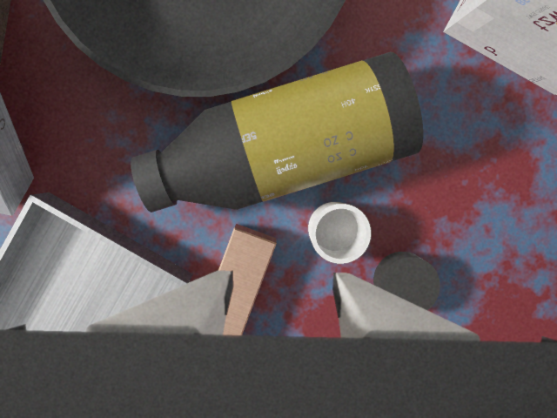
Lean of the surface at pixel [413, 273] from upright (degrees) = 90
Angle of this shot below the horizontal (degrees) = 85
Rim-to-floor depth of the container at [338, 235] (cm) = 2.1
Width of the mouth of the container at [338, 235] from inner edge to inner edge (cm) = 2.7
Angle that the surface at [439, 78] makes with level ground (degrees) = 0
